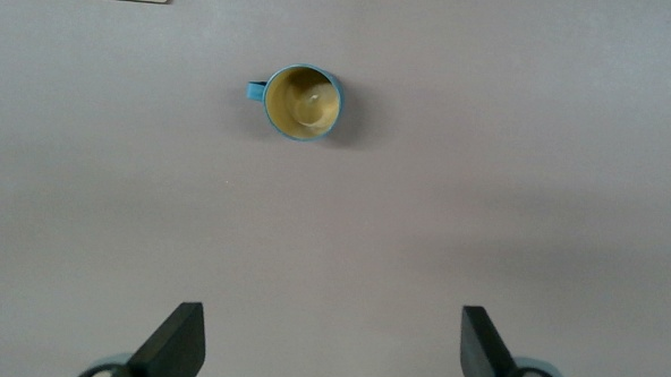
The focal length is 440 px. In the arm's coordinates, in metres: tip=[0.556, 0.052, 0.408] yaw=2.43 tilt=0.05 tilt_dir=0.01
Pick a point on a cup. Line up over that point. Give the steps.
Cup: pixel (300, 96)
Going straight down, the gripper lands at: (366, 154)
Gap right in the image ≈ -0.082 m
Gap up in the image ≈ 0.074 m
Image right, in the arm's axes = (cos(yaw), sin(yaw)) = (cos(2.43), sin(2.43)) = (-0.757, 0.653)
Image up, in the arm's axes = (-sin(yaw), cos(yaw)) = (-0.653, -0.757)
Move = gap right × image right + gap up × image up = -0.082 × (-0.757, 0.653) + 0.074 × (-0.653, -0.757) = (0.014, -0.110) m
Goal = tip + move = (0.556, 0.052) + (0.014, -0.110) = (0.570, -0.058) m
Distance to move = √(0.014² + (-0.110)²) = 0.111 m
Lined up to begin with (within 0.02 m)? 0.111 ≥ 0.02, so no
